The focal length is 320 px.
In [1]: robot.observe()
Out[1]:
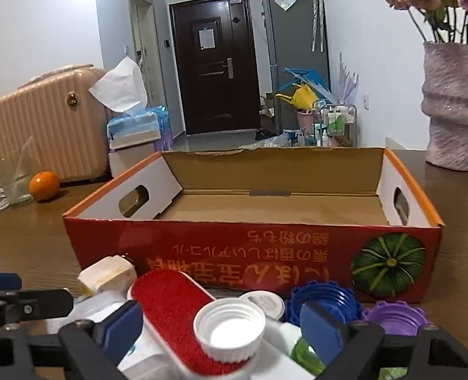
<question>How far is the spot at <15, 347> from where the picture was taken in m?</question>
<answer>0.065 meters</answer>
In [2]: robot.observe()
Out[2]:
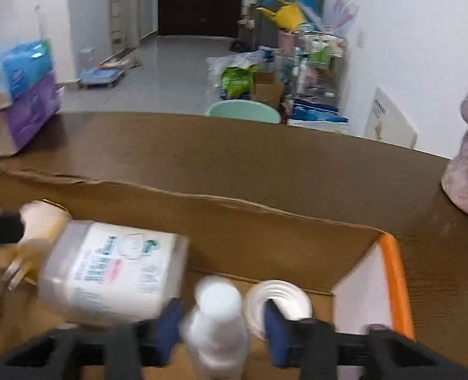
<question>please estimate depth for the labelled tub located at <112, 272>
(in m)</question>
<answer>0.168 meters</answer>
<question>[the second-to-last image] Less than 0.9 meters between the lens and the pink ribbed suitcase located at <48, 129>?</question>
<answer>Yes</answer>
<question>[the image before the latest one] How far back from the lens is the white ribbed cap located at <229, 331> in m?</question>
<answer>0.168 meters</answer>
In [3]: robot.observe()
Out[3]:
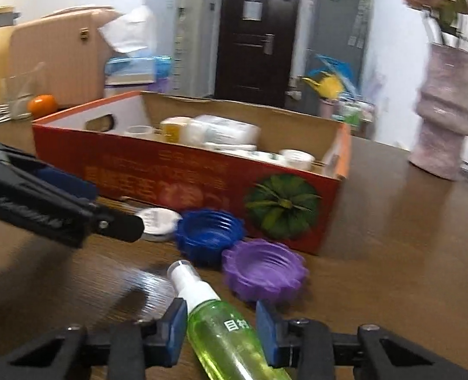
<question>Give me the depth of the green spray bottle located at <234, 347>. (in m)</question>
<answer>0.119 meters</answer>
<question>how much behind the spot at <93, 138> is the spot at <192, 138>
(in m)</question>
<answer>0.152 meters</answer>
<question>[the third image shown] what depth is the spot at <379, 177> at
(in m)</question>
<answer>0.453 meters</answer>
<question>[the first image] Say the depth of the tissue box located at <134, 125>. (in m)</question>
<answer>0.572 meters</answer>
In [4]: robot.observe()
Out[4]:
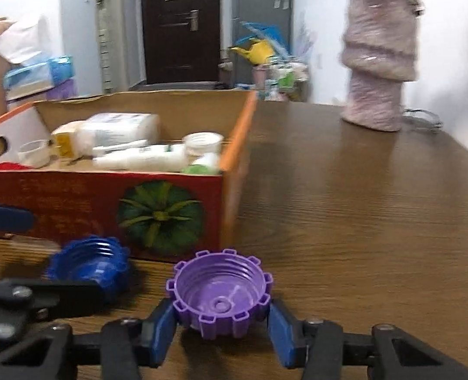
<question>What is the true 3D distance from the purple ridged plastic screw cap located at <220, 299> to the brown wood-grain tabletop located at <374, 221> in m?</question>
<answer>0.180 meters</answer>
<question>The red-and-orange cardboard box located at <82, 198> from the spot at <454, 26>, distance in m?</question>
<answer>0.702 meters</answer>
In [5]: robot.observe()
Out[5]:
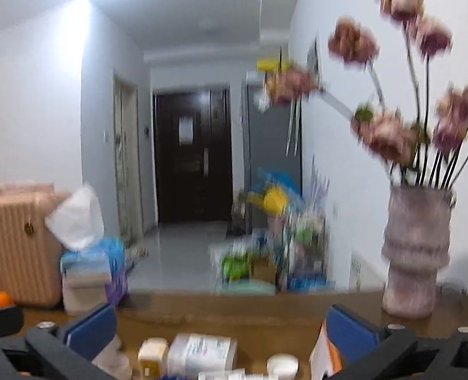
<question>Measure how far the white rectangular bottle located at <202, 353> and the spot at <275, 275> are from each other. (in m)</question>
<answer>2.005 meters</answer>
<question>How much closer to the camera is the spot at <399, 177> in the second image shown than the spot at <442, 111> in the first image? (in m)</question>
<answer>0.129 meters</answer>
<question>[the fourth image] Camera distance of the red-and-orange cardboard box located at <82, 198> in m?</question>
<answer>0.192 meters</answer>
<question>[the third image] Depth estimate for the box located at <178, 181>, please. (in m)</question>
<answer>0.270 meters</answer>
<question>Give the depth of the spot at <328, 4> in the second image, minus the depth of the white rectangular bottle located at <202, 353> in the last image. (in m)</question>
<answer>1.714 meters</answer>
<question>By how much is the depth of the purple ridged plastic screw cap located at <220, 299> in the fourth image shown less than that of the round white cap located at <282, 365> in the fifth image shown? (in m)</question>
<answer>0.223 meters</answer>
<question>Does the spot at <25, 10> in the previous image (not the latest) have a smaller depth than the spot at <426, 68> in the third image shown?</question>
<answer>No</answer>
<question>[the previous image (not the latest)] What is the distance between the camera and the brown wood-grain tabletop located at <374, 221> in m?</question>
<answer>0.265 meters</answer>
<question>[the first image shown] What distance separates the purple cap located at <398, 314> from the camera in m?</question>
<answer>0.190 meters</answer>
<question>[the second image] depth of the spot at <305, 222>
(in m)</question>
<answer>0.181 meters</answer>
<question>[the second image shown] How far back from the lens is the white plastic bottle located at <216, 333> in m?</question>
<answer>0.114 meters</answer>
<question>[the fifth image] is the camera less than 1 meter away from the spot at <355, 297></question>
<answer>Yes</answer>
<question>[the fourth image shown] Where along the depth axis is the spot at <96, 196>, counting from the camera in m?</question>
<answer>0.190 meters</answer>
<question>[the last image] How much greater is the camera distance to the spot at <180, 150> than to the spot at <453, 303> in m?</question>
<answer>4.281 meters</answer>
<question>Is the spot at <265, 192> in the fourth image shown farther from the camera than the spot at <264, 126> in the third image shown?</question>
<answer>No</answer>
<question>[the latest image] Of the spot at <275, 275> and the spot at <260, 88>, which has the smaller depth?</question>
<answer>The spot at <275, 275></answer>
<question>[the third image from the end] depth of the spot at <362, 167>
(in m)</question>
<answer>0.482 meters</answer>
